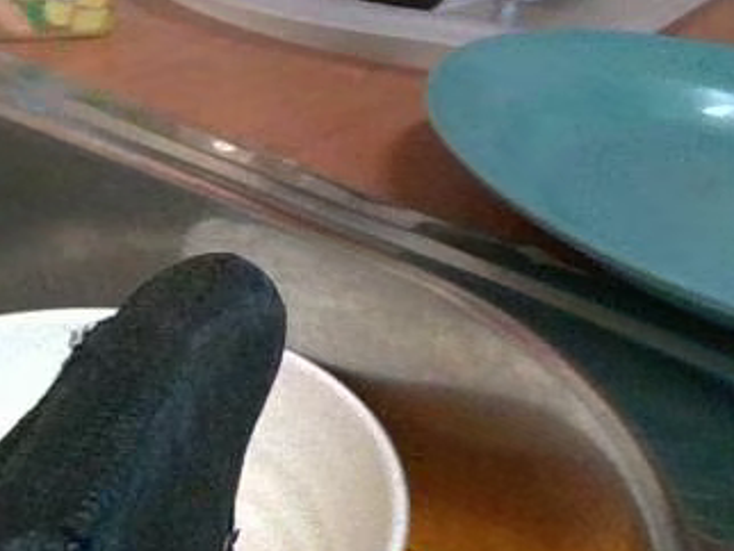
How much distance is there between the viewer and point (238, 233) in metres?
0.301

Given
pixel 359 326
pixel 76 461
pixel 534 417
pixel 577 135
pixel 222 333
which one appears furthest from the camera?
pixel 577 135

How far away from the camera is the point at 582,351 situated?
0.239m

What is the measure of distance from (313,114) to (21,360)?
0.493 feet

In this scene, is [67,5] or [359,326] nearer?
[359,326]

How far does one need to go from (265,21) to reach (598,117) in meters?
0.170

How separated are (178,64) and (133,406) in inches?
14.05

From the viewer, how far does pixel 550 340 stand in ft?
0.799

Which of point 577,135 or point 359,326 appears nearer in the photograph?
point 359,326

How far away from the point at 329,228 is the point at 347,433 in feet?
0.204

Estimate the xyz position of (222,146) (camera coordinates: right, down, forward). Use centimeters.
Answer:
(-5.0, -4.5, 32.9)

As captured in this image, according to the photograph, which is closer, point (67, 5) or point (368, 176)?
point (368, 176)

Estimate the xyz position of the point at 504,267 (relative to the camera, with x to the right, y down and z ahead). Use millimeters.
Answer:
(41, -2, 268)

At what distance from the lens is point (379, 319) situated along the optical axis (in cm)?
28.1

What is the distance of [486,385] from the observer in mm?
259

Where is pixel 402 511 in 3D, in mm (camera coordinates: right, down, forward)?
(9, 60, 237)

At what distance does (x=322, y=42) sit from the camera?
43.5 cm

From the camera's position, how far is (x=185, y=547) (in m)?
0.076

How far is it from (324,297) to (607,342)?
3.59 inches

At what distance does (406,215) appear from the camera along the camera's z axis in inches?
11.55

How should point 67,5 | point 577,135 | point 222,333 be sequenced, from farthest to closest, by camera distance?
point 67,5 → point 577,135 → point 222,333

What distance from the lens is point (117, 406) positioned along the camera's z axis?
7.2 cm
